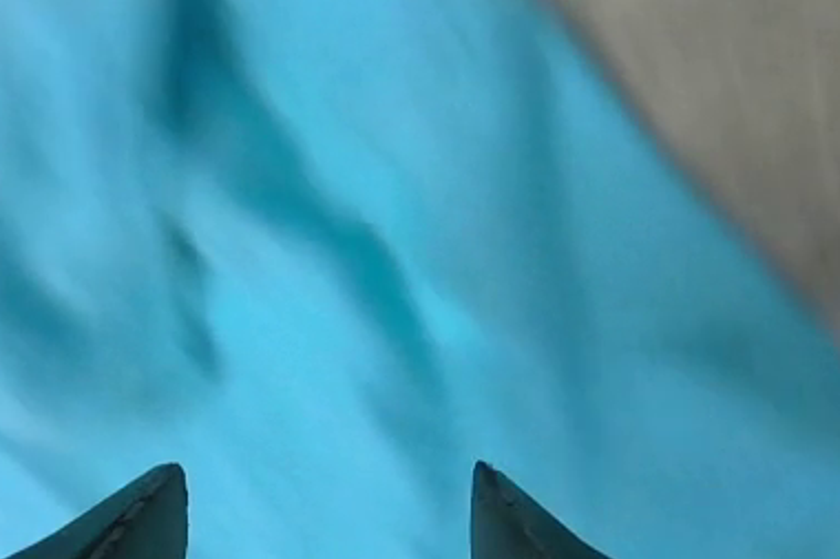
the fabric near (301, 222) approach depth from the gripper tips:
70mm
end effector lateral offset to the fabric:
left 7mm
